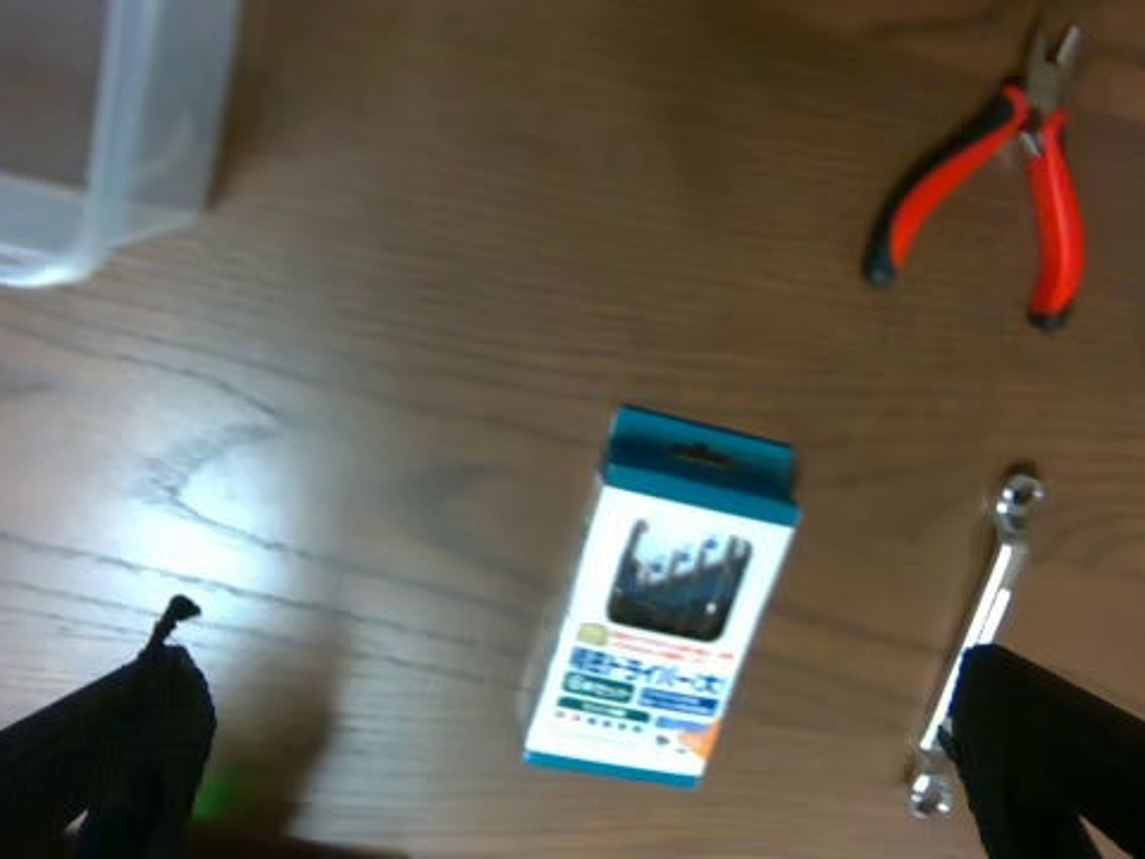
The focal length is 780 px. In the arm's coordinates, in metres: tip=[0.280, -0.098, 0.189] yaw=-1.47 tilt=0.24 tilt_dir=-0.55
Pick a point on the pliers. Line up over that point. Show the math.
Pliers: pixel (1026, 115)
Going straight down, the gripper lands at: (497, 391)
Offset right in the image ≈ 0.191 m
Offset up in the image ≈ 0.100 m
Image right, in the arm's axes = (cos(yaw), sin(yaw)) = (cos(-1.47), sin(-1.47)) = (0.101, -0.995)
Image up, in the arm's axes = (-sin(yaw), cos(yaw)) = (0.995, 0.101)
Move = offset right × image right + offset up × image up = 0.191 × (0.101, -0.995) + 0.100 × (0.995, 0.101) = (0.119, -0.180) m
New position = tip + move = (0.280, -0.098) + (0.119, -0.180) = (0.399, -0.278) m
Distance to move = √(0.119² + (-0.180)²) = 0.216 m
Lined up to begin with (within 0.02 m)? 0.216 ≥ 0.02, so no
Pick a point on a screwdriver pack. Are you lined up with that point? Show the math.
Screwdriver pack: pixel (692, 509)
Going straight down, the gripper lands at: (497, 391)
Offset right in the image ≈ 0.070 m
Offset up in the image ≈ -0.041 m
Image right, in the arm's axes = (cos(yaw), sin(yaw)) = (cos(-1.47), sin(-1.47)) = (0.101, -0.995)
Image up, in the arm's axes = (-sin(yaw), cos(yaw)) = (0.995, 0.101)
Move = offset right × image right + offset up × image up = 0.070 × (0.101, -0.995) + (-0.041) × (0.995, 0.101) = (-0.034, -0.074) m
New position = tip + move = (0.280, -0.098) + (-0.034, -0.074) = (0.246, -0.172) m
Distance to move = √((-0.034)² + (-0.074)²) = 0.081 m
Lined up (within 0.02 m)? 0.081 ≥ 0.02, so no
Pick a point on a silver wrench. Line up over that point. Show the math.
Silver wrench: pixel (1022, 492)
Going straight down, the gripper lands at: (497, 391)
Offset right in the image ≈ 0.217 m
Offset up in the image ≈ -0.046 m
Image right, in the arm's axes = (cos(yaw), sin(yaw)) = (cos(-1.47), sin(-1.47)) = (0.101, -0.995)
Image up, in the arm's axes = (-sin(yaw), cos(yaw)) = (0.995, 0.101)
Move = offset right × image right + offset up × image up = 0.217 × (0.101, -0.995) + (-0.046) × (0.995, 0.101) = (-0.024, -0.221) m
New position = tip + move = (0.280, -0.098) + (-0.024, -0.221) = (0.256, -0.319) m
Distance to move = √((-0.024)² + (-0.221)²) = 0.222 m
Lined up to begin with (within 0.02 m)? 0.222 ≥ 0.02, so no
